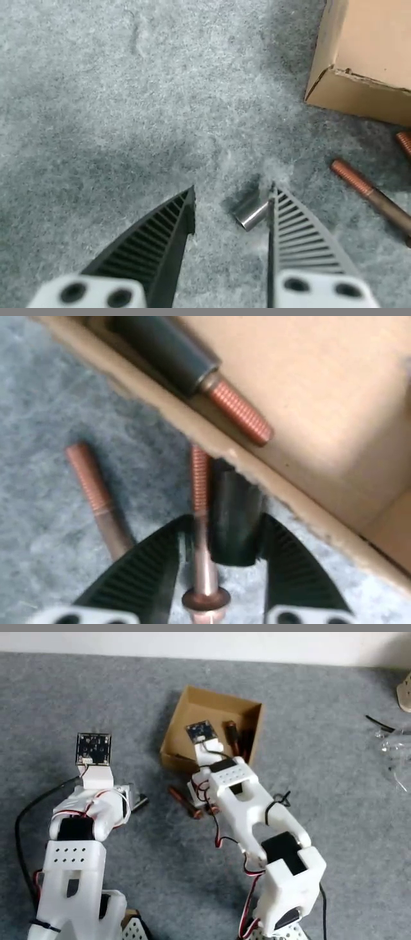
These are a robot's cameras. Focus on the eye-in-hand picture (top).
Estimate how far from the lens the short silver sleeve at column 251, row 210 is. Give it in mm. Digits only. 184
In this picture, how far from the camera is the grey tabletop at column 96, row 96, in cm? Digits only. 21.5
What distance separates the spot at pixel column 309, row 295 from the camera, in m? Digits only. 0.071
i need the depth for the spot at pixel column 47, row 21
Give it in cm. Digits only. 23.5
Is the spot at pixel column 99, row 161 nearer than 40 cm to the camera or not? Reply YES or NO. YES
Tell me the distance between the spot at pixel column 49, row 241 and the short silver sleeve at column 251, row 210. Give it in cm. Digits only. 13.4
